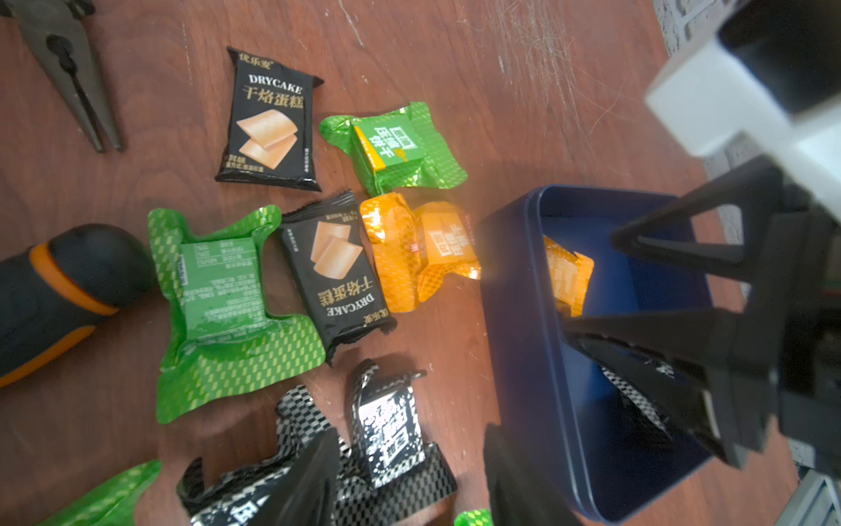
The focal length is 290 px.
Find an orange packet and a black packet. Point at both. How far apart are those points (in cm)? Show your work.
Orange packet: pixel (422, 242), depth ~ 18.3 cm
Black packet: pixel (267, 156), depth ~ 16.0 cm
Gap in the image plane ~ 9.5 cm
Depth gap = 18.3 - 16.0 = 2.3 cm
Distance = sqrt(gap in the image plane**2 + depth gap**2) = sqrt(9.5**2 + 2.3**2) = 9.8 cm
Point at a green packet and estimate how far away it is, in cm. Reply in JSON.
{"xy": [238, 349], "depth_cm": 13.5}
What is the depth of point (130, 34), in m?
0.155
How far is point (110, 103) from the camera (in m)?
0.146
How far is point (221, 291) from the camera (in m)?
0.135
